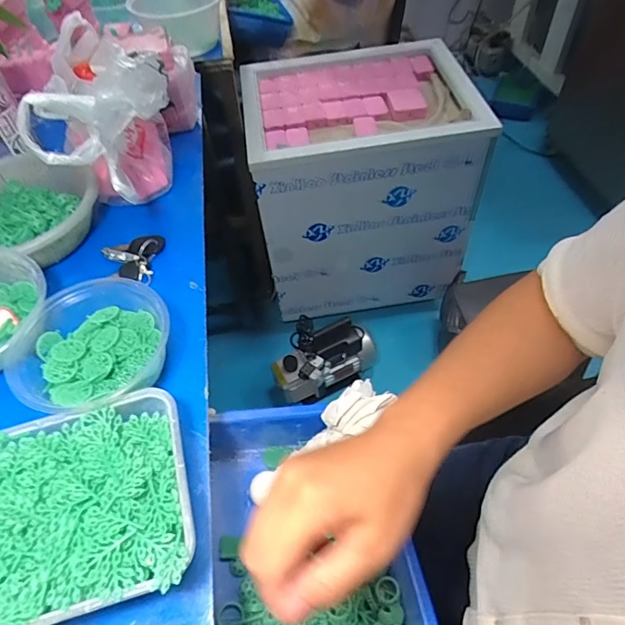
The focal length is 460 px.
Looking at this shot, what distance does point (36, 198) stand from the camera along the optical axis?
0.576 meters

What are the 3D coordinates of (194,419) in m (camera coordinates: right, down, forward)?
(-0.106, 0.096, 0.415)

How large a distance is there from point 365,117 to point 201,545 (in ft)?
2.967

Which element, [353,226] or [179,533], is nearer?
[179,533]

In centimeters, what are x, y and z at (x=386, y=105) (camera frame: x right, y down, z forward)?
(16.2, -45.4, 101.7)

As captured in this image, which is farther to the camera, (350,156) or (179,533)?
(350,156)

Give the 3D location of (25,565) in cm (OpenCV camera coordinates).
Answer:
(-19.3, 17.0, 31.1)

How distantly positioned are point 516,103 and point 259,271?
4.280ft

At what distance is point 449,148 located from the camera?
3.024ft

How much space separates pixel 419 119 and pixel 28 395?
0.919m

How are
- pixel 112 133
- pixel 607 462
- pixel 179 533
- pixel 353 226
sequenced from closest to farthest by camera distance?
pixel 607 462 < pixel 179 533 < pixel 112 133 < pixel 353 226

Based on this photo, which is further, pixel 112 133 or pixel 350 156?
pixel 350 156

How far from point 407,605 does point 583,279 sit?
32.3 centimetres

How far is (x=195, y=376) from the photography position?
1.446 ft

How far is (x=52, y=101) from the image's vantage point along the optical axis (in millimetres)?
372

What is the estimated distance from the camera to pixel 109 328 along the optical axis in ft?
1.396

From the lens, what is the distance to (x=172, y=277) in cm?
51.5

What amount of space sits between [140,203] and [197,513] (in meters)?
0.407

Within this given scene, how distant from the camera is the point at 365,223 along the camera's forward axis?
1063 millimetres

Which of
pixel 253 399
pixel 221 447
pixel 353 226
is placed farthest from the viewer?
pixel 253 399

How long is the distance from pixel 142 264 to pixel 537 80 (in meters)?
1.927

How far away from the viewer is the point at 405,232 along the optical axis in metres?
1.108

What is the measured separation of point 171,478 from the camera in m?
0.338
